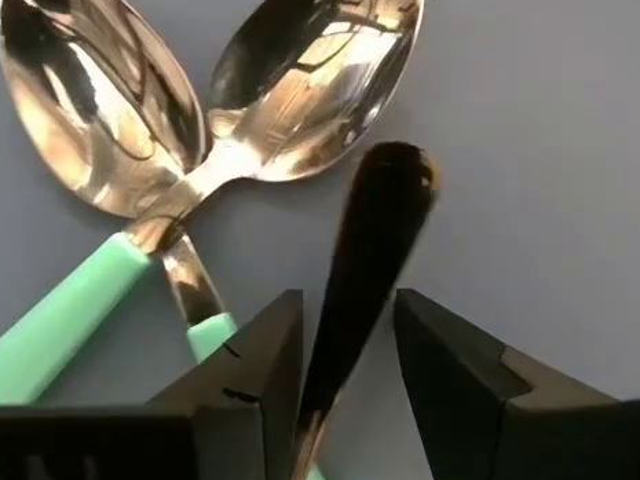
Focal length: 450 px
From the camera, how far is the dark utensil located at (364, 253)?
10.2 cm

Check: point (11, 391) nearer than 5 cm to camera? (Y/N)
N

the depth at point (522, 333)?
11.4 cm

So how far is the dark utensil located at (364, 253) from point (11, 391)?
9.0 cm

